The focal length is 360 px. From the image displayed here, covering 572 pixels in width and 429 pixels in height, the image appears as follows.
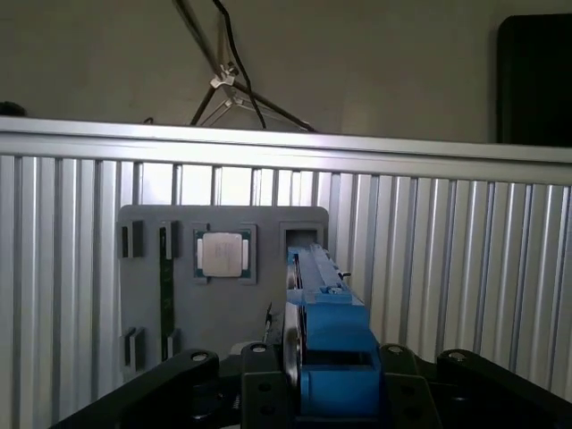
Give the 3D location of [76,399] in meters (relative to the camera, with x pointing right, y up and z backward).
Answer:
(-0.216, -0.186, -0.361)

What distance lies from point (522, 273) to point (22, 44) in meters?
1.496

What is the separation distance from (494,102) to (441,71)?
207 millimetres

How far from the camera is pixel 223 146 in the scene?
0.352 m

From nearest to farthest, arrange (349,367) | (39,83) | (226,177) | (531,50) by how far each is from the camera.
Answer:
(349,367) < (226,177) < (531,50) < (39,83)

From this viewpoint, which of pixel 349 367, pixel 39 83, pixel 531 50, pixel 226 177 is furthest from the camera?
pixel 39 83

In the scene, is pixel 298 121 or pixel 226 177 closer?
pixel 226 177

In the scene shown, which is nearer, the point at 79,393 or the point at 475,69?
the point at 79,393

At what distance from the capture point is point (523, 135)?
3.527ft

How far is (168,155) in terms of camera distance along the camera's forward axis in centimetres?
35.1

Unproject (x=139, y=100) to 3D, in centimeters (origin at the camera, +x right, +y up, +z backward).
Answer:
(-47.7, 39.1, -115.4)

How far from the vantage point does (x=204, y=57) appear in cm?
115.5

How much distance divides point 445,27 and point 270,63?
600 mm

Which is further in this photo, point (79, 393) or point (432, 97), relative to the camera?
point (432, 97)

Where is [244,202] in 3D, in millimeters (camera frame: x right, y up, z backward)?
(-41, 17, -353)

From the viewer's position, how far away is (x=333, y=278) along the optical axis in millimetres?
154

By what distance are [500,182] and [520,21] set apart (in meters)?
1.055

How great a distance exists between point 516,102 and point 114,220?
1.197 meters

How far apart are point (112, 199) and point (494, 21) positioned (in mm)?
1367

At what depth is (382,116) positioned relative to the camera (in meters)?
1.165

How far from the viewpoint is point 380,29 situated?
1.163m

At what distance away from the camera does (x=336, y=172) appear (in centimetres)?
35.7

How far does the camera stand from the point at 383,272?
1.183 ft
